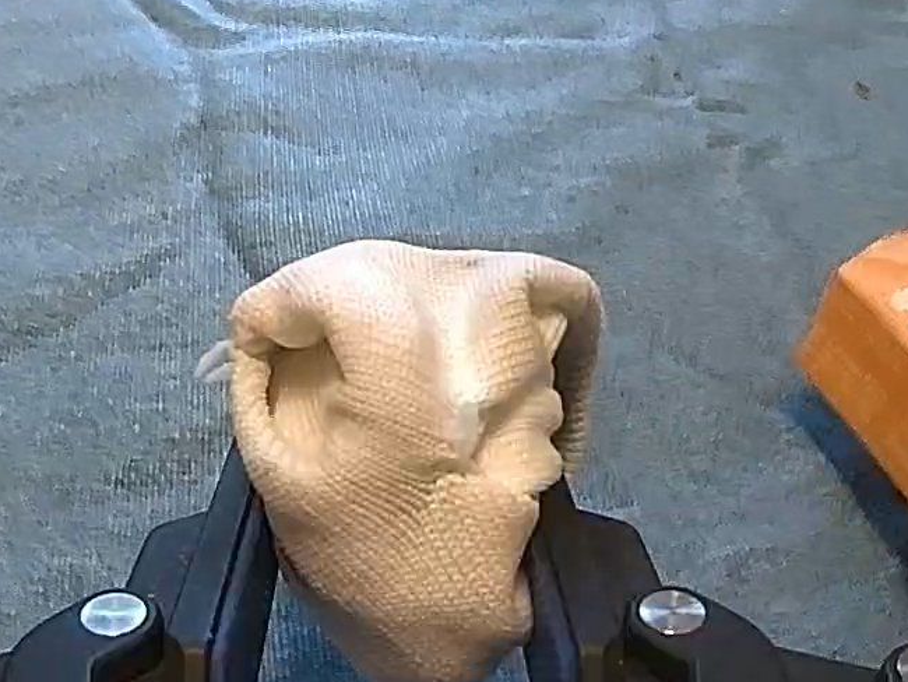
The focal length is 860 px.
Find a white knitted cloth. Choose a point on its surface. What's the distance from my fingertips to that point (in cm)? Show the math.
Where the fingertips would meet: pixel (391, 448), depth ≈ 13.1 cm
White knitted cloth: pixel (403, 390), depth ≈ 8.6 cm
Ahead = object depth − fingertip depth = 8.6 − 13.1 = -4.5 cm
Right of the fingertips ≈ 0.1 cm
Down from the fingertips ≈ -1.8 cm
Total distance = √(ahead² + right² + down²) = √((-4.5)² + 0.1² + (-1.8)²) = 4.8 cm
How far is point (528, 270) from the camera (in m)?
0.101
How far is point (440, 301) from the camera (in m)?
0.096
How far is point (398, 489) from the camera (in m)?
0.085
